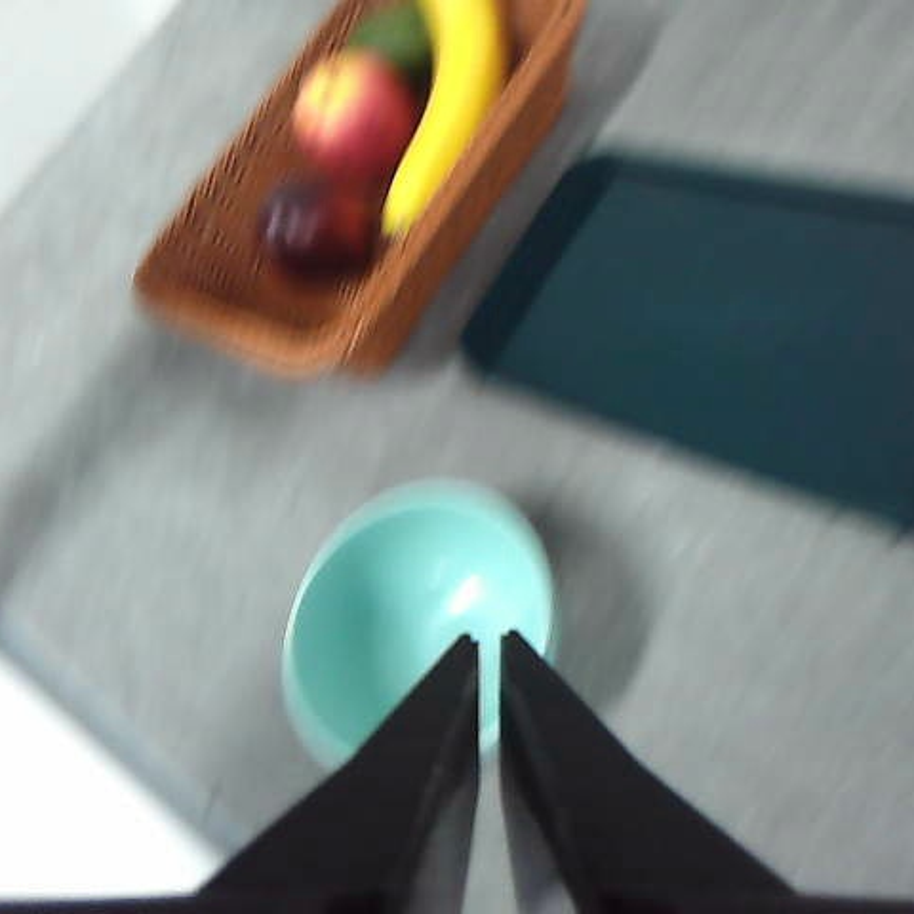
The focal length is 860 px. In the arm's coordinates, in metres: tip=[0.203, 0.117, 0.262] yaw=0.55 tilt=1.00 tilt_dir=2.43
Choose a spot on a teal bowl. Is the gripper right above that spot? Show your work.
Teal bowl: at (435, 562)
Where the gripper would land: (766, 867)
Error right in the image ≈ -0.119 m
Error up in the image ≈ 0.123 m
Image right, in the arm's axes = (cos(yaw), sin(yaw)) = (cos(0.55), sin(0.55)) = (0.853, 0.523)
Image up, in the arm's axes = (-sin(yaw), cos(yaw)) = (-0.523, 0.853)
Move = error right · image right + error up · image up = -0.119 · (0.853, 0.523) + 0.123 · (-0.523, 0.853) = (-0.166, 0.043) m
Goal = tip + move = (0.203, 0.117) + (-0.166, 0.043) = (0.037, 0.160) m
Distance to move = √((-0.166)² + 0.043²) = 0.171 m
Lined up (within 0.02 m)? 0.171 ≥ 0.02, so no
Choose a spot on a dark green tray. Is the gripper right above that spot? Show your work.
Dark green tray: at (857, 347)
Where the gripper would land: (766, 867)
Error right in the image ≈ 0.074 m
Error up in the image ≈ 0.205 m
Image right, in the arm's axes = (cos(yaw), sin(yaw)) = (cos(0.55), sin(0.55)) = (0.853, 0.523)
Image up, in the arm's axes = (-sin(yaw), cos(yaw)) = (-0.523, 0.853)
Move = error right · image right + error up · image up = 0.074 · (0.853, 0.523) + 0.205 · (-0.523, 0.853) = (-0.044, 0.214) m
Goal = tip + move = (0.203, 0.117) + (-0.044, 0.214) = (0.159, 0.331) m
Distance to move = √((-0.044)² + 0.214²) = 0.218 m
Lined up (within 0.02 m)? 0.218 ≥ 0.02, so no
